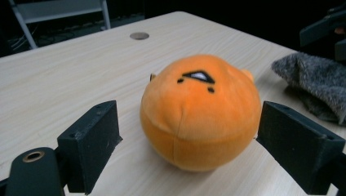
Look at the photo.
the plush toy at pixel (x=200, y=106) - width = 11.7 cm
